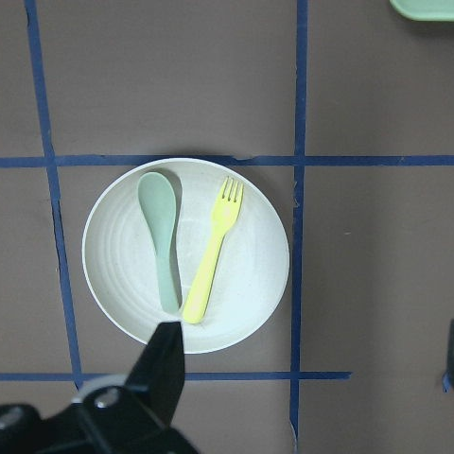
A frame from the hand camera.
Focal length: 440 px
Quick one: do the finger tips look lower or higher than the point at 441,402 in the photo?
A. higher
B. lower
A. higher
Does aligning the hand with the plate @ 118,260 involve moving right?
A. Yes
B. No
B. No
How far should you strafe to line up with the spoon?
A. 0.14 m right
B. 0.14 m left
B. 0.14 m left
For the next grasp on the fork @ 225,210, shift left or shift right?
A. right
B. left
B. left
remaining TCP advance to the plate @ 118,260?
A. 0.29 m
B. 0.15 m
A. 0.29 m
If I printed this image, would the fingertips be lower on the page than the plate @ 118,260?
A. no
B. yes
B. yes
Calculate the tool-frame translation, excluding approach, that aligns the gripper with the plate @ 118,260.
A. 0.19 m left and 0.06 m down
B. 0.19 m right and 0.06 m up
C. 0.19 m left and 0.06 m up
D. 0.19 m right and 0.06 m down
A. 0.19 m left and 0.06 m down
